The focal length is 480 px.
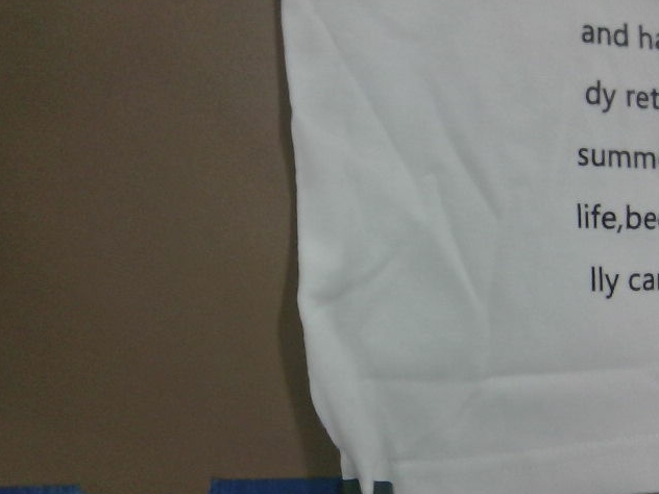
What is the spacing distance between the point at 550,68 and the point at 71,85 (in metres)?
0.16

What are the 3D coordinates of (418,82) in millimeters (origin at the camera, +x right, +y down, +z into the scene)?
(30, -56, 165)

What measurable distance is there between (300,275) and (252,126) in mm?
50

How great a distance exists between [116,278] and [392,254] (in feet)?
0.28

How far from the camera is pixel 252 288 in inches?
5.98

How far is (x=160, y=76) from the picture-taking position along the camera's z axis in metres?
0.15

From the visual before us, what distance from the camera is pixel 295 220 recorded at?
0.15 metres

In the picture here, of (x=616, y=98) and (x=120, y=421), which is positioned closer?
(x=120, y=421)

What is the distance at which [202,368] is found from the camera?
0.15 m

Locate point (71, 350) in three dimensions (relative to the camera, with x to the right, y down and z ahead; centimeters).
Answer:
(-7.6, 3.0, 14.2)

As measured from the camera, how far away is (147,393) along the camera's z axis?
5.72 inches

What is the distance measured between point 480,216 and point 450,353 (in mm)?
48

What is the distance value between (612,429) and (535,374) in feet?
0.12

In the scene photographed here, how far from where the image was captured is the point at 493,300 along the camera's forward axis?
6.57 inches

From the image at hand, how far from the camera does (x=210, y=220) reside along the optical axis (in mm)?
150

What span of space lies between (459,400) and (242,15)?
14.5 centimetres

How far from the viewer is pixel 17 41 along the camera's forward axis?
0.14m

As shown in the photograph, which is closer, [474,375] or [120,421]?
[120,421]

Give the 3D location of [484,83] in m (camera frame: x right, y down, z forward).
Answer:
(0.054, -0.057, 0.169)

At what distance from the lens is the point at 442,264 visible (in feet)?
0.54

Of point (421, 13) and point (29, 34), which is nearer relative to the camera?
point (29, 34)
